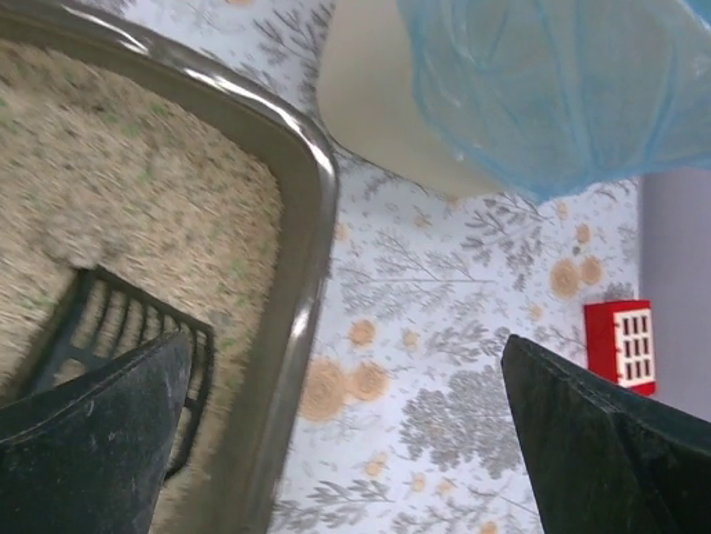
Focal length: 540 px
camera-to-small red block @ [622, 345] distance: 20.5 inches
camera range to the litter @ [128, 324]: 12.7 inches
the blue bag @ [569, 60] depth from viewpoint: 9.1 inches
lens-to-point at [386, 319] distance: 17.1 inches
